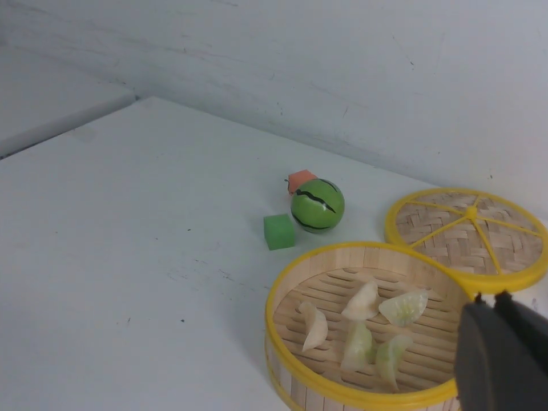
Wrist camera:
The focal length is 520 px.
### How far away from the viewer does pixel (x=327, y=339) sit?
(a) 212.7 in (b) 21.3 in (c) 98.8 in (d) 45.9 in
b

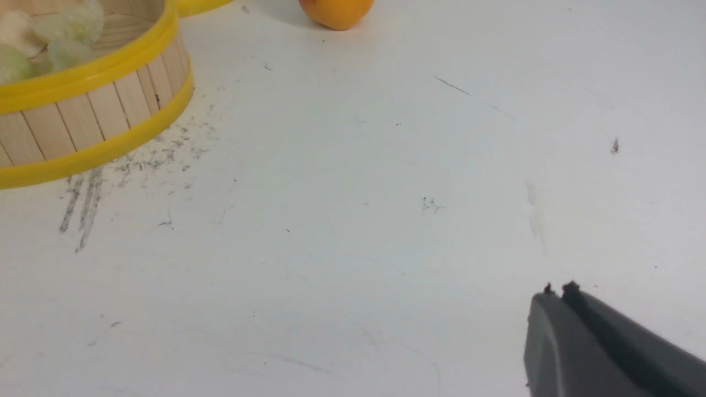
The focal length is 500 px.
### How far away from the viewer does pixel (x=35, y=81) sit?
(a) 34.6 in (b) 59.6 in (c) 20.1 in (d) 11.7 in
d

